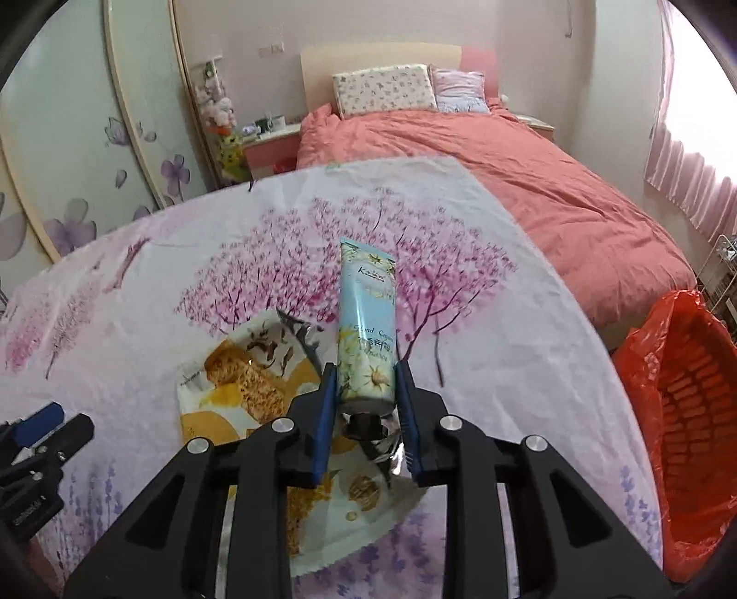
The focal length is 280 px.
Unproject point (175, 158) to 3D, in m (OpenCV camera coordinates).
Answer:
(-1.267, -0.940, 1.381)

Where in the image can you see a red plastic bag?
(691, 415)

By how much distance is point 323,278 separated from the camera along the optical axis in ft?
0.657

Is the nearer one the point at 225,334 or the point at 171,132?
the point at 225,334

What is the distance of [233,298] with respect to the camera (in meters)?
0.195

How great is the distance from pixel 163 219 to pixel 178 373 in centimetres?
28.5

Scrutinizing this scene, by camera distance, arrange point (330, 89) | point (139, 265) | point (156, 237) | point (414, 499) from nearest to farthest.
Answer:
1. point (414, 499)
2. point (139, 265)
3. point (156, 237)
4. point (330, 89)

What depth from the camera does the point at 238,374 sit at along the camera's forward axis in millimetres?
133

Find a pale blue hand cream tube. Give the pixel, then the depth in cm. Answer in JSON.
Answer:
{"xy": [369, 318], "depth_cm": 12.1}

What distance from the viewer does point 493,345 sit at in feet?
0.497

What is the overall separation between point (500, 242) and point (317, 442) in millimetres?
208

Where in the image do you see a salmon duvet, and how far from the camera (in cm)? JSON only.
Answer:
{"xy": [530, 184], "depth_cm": 84.7}

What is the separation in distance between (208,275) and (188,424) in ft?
0.458

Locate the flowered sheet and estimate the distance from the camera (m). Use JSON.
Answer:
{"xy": [484, 295], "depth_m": 0.176}

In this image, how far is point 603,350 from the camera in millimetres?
135

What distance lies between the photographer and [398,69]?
1.461 meters

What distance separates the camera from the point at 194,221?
291 millimetres

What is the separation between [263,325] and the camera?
14.1cm

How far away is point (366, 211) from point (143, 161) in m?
1.611

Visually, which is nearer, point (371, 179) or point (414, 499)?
point (414, 499)

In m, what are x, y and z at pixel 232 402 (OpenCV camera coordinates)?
(-0.068, 0.051, 0.125)
